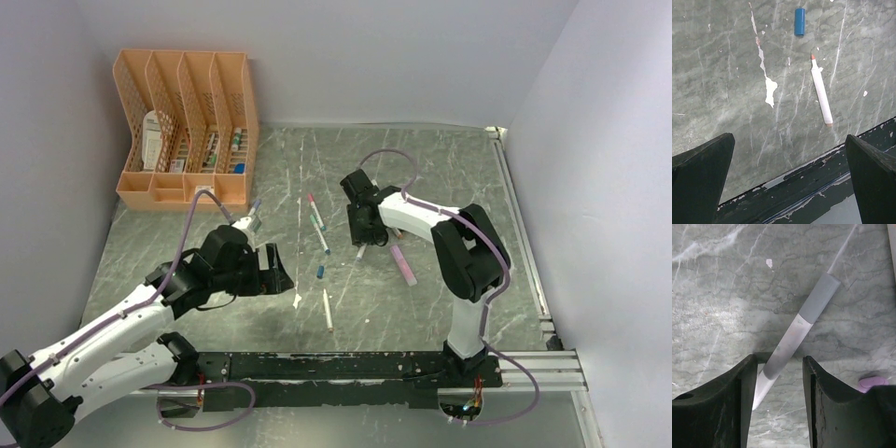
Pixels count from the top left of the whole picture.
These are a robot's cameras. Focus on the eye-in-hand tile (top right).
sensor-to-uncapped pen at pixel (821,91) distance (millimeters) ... 295
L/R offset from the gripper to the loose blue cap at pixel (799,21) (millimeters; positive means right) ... +7
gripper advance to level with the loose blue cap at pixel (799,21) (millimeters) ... 164
